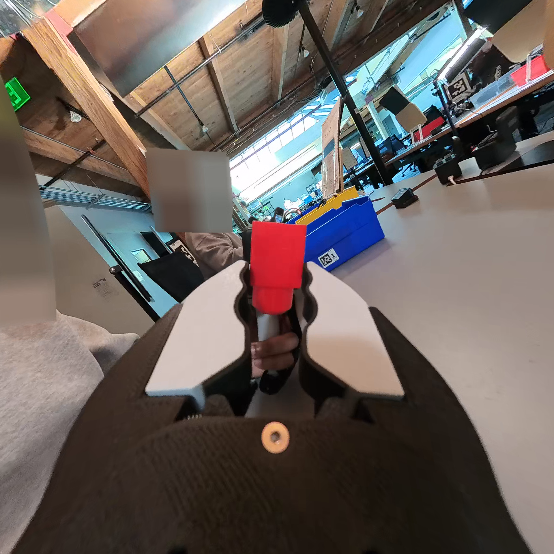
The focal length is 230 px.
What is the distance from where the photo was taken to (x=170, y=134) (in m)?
4.092

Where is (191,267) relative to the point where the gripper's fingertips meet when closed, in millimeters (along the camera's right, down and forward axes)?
(-547, -55, 1342)

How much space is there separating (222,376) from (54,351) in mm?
357

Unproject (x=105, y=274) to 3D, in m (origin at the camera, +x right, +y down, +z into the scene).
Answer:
(-2.734, -0.039, 3.705)

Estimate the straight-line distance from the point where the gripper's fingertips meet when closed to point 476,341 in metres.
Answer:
0.178

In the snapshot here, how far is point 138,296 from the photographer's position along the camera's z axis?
82.3cm

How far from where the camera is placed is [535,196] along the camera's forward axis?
1.045ft

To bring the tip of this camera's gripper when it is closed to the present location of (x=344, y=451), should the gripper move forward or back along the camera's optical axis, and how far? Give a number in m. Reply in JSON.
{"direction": "back", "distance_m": 0.097}

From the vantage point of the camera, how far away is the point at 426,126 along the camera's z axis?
2527mm

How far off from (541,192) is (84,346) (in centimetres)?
66.8

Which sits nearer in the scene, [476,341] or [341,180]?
[476,341]

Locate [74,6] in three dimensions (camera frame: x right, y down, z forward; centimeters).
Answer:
(-143.1, -191.7, 164.5)

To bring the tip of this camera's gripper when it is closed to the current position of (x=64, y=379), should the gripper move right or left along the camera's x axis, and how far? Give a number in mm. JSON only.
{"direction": "left", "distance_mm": 255}

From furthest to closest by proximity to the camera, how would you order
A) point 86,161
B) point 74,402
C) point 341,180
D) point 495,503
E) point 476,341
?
point 86,161, point 341,180, point 74,402, point 476,341, point 495,503

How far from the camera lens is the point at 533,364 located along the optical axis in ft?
0.497

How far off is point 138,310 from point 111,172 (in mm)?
2464

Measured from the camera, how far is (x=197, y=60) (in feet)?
11.032

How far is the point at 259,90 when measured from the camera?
4963mm

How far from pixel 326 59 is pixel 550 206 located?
5.383 ft

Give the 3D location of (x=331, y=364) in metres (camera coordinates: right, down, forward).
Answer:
(0.017, 0.027, 0.071)

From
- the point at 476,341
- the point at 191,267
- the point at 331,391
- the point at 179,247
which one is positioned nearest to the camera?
the point at 331,391

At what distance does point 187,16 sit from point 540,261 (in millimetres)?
2714

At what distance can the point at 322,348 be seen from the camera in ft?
0.251

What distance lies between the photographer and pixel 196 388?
6.4cm

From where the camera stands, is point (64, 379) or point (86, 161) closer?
point (64, 379)

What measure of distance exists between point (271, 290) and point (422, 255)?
1.049 ft
